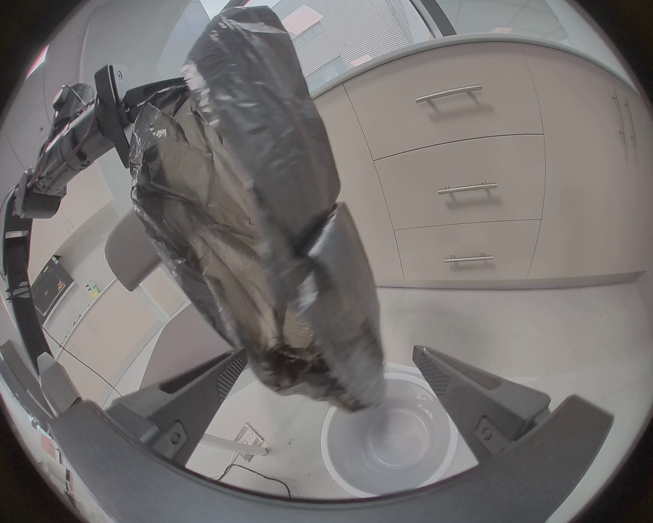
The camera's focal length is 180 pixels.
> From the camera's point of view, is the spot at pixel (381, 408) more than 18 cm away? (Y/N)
Y
